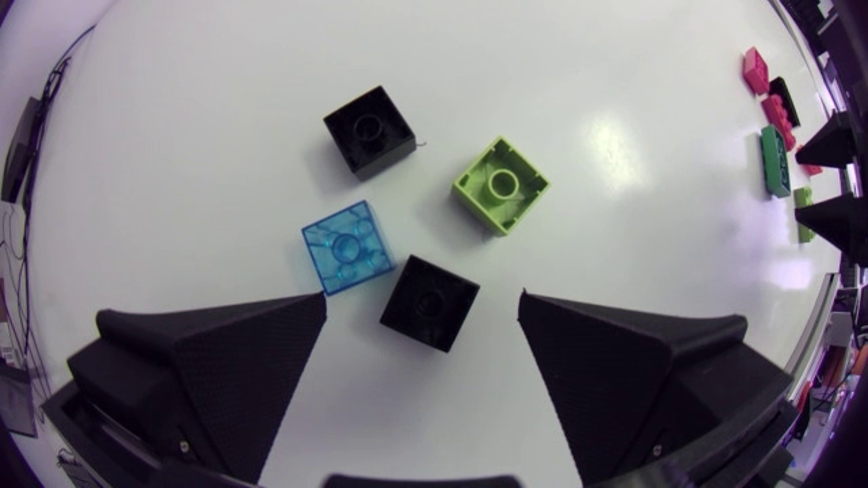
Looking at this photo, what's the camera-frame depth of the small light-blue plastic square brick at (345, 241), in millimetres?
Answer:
127
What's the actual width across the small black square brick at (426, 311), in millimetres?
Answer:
31
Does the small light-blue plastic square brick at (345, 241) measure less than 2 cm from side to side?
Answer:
no
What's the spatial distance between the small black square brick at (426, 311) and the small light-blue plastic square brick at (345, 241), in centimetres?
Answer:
4.5
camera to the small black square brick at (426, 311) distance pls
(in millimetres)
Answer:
126
